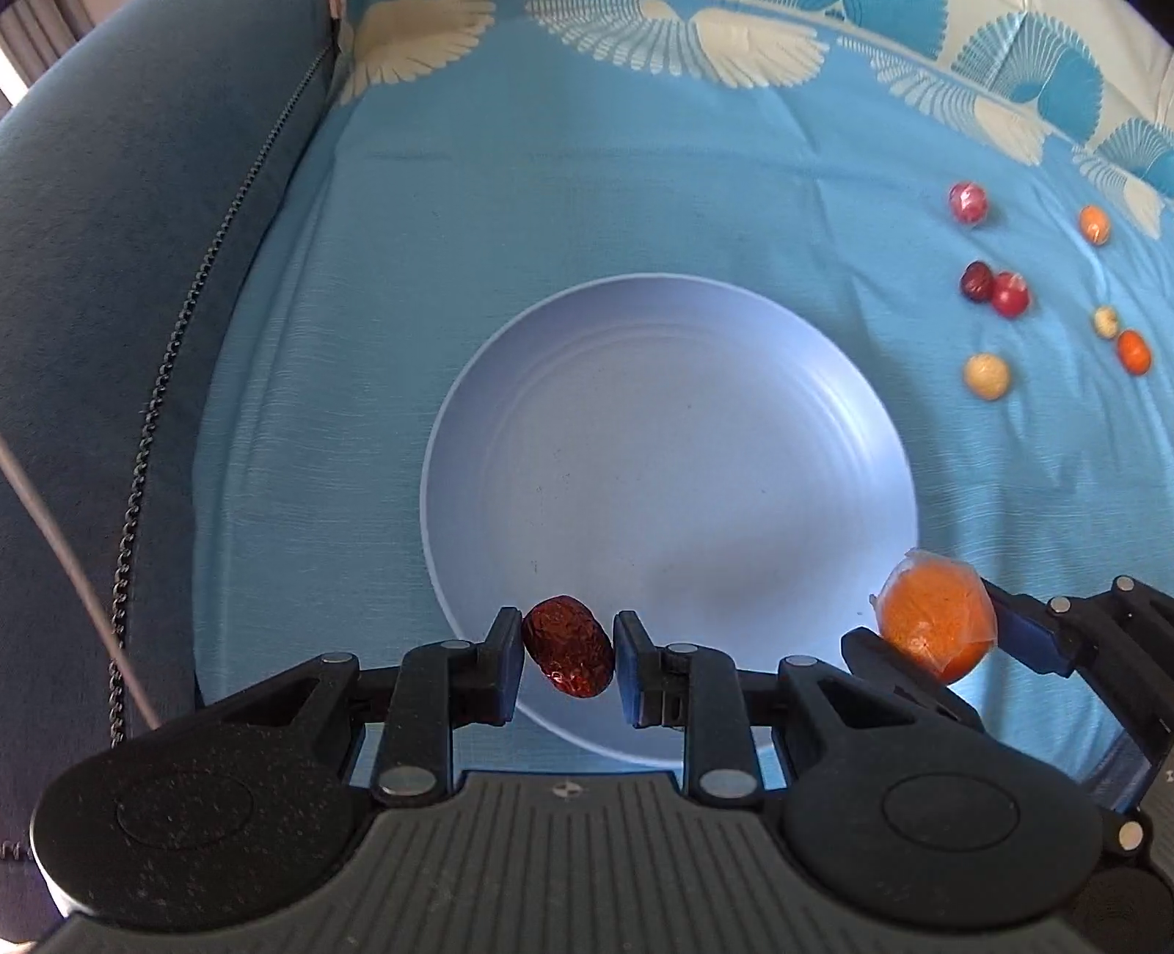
[request] If this photo were rotated 90 degrees counterclockwise, would the dark red fruit at pixel <976, 282> be below or above the wrinkled dark red date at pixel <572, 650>?
(A) below
(B) above
[reply] (B)
[request] When the orange at pixel <935, 610> is dragged toward the photo's centre, which side of it trails, right or left?
(A) left
(B) right
[reply] (B)
[request] To pan the camera from the dark red fruit at pixel <976, 282> toward the wrinkled dark red date, which way should it not turn, right or left?
(A) left
(B) right
[reply] (B)
[request] A rangefinder aimed at the orange at pixel <935, 610> accidentally measured the dark red fruit at pixel <976, 282> instead. Is the resulting reading for the orange at pixel <935, 610> too low or too high?
(A) too high
(B) too low
[reply] (A)
[request] With depth measured from the camera, does `depth(the wrinkled dark red date) < depth(the dark red fruit at pixel <976, 282>)` hold?
(A) no
(B) yes
[reply] (B)
